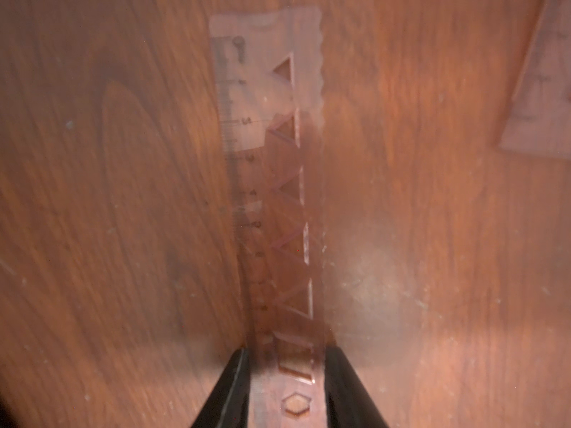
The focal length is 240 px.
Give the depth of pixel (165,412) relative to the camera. Pixel (165,412) sits about 106 mm away.
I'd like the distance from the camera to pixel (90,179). Estimated at 81 mm.
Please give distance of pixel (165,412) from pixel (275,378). approx 52 mm
